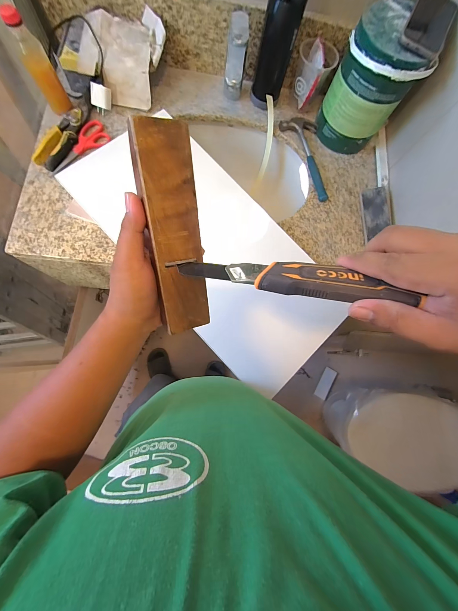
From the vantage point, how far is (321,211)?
61.4 centimetres

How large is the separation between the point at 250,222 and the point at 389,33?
44.3 cm

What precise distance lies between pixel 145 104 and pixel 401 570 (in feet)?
2.887

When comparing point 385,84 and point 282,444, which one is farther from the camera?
point 385,84

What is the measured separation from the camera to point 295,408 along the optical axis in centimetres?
131.5

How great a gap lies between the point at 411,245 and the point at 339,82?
61.9cm

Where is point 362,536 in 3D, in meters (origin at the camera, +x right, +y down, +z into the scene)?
(0.098, 0.169, 0.173)

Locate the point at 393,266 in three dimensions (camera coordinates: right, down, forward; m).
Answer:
(0.120, -0.028, 0.172)

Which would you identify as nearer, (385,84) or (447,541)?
(447,541)

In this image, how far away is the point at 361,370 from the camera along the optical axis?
1.223m

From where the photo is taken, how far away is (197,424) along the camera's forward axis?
0.263m

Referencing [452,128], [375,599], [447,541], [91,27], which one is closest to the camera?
[375,599]

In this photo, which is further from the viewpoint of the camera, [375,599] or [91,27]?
[91,27]

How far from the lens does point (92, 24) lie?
0.535 metres

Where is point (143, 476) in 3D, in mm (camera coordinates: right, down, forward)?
(-70, 140, 193)

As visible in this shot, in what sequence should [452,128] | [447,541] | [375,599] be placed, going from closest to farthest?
[375,599] → [447,541] → [452,128]

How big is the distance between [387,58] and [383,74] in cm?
2.3

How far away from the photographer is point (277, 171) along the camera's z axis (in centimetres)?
73.9

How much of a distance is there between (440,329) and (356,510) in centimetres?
15.9

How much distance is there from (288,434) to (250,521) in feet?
0.381

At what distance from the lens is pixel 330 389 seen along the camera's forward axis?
4.484 ft

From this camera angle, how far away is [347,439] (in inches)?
37.09

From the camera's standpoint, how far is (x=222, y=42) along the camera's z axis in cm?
58.9
